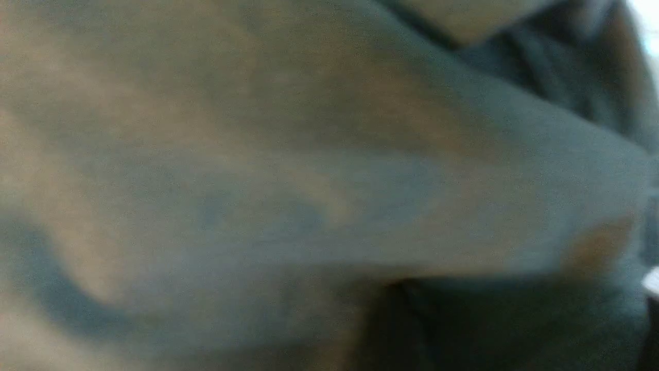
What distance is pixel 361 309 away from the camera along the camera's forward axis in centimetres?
10.2
